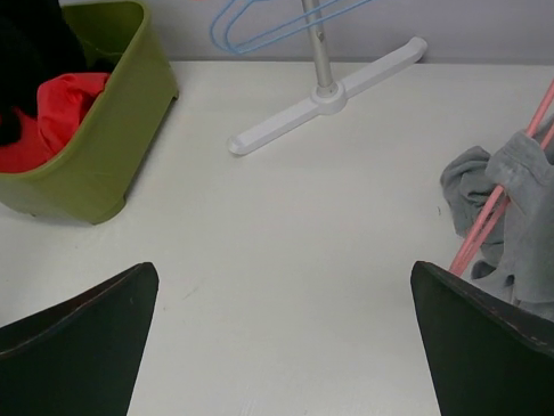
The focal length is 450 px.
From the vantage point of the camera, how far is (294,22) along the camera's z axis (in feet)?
2.593

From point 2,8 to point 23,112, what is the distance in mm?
143

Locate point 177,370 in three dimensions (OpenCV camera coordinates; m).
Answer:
(-0.129, 0.212, 0.573)

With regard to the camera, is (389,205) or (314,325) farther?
(389,205)

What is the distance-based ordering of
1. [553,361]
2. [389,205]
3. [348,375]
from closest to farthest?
[553,361] → [348,375] → [389,205]

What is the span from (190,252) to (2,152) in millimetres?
347

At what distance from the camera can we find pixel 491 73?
70.6 centimetres

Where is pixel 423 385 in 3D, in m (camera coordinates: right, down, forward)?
(0.165, 0.200, 0.488)

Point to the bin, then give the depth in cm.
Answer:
[114, 136], 68.9 cm

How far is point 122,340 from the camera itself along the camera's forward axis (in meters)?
0.120

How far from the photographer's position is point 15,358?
0.245 feet

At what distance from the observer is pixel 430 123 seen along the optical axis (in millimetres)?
684

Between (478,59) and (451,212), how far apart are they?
1.047ft

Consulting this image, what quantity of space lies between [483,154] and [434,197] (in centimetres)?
8.7

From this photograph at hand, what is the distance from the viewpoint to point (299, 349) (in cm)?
54.7

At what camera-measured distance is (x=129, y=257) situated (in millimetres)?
693

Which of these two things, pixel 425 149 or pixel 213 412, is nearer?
pixel 213 412

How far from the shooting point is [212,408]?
0.535 meters

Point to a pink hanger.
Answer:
(553,89)
